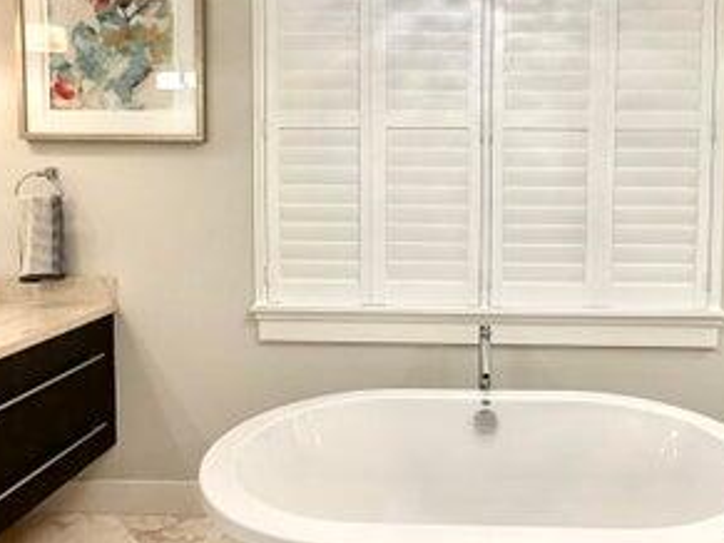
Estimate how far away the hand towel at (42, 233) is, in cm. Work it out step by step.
Edges: (47, 185), (48, 279)
True span ≈ 37.1 cm
Span in pixels = √((48 - 47)² + (279 - 185)²) = 94 px
Focal length ≈ 640 px
Distance = focal length · true span / span in pixels = 640 · 37.1 / 94 = 252.6 cm
